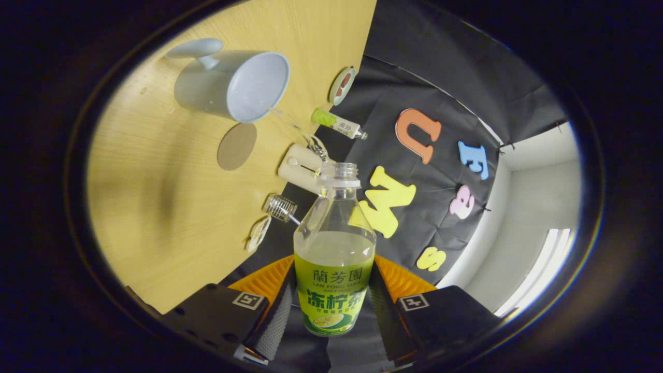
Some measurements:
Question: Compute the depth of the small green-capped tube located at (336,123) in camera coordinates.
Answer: 0.532 metres

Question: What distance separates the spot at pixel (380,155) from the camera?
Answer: 0.816 metres

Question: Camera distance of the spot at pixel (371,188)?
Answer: 0.836 metres

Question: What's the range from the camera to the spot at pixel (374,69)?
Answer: 0.724 metres

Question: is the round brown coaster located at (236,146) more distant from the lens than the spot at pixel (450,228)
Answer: no

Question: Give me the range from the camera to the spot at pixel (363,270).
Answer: 0.103 metres

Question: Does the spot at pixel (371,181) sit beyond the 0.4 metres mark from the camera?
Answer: yes

